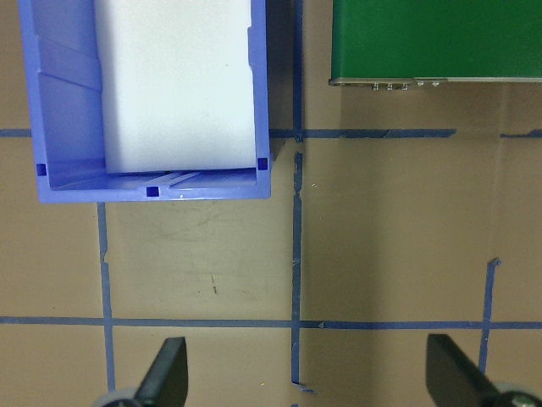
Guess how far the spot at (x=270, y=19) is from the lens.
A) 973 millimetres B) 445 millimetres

B

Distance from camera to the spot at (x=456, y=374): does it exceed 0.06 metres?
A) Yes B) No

A

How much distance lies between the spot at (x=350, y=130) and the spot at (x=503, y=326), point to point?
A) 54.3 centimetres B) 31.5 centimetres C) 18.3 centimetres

B

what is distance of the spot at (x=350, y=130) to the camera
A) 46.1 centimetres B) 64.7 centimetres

A

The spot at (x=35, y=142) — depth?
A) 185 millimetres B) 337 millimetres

B

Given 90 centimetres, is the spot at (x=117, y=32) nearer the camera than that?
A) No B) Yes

B

